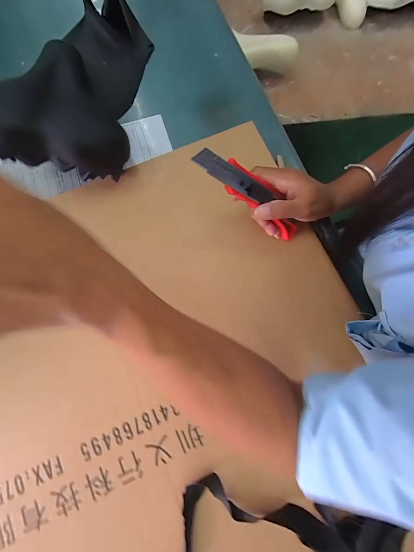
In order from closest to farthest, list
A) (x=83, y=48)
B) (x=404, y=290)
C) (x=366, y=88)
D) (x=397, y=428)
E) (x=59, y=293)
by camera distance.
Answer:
1. (x=59, y=293)
2. (x=397, y=428)
3. (x=404, y=290)
4. (x=83, y=48)
5. (x=366, y=88)

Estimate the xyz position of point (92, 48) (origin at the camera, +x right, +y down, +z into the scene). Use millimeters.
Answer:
(-183, -363, 370)

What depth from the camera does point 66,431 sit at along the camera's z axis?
271 millimetres

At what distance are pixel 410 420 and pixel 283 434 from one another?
7.8 centimetres

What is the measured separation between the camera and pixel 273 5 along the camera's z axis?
0.610 m

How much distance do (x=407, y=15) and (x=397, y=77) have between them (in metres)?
0.224

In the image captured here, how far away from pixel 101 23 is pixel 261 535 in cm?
74.5

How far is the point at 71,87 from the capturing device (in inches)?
12.80

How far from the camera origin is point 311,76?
60.3 cm

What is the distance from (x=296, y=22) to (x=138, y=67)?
567mm

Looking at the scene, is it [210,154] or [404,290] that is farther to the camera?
[210,154]

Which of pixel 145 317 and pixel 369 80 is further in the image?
pixel 369 80

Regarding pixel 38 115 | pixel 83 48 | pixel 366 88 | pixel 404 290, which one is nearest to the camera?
pixel 404 290

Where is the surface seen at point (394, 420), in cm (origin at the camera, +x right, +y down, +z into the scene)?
(10.0, 7.7, 12.3)

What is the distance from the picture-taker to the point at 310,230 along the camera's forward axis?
32.0cm

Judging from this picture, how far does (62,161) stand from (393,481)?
0.385 m

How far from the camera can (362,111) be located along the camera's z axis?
56.8 centimetres

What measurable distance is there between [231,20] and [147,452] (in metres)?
0.999

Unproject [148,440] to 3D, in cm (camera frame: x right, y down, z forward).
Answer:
(-6.9, 19.2, 27.1)

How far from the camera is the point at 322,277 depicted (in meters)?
0.310

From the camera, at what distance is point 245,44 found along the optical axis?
545mm

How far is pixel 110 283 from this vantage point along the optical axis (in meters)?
0.112

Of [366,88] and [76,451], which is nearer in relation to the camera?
[76,451]
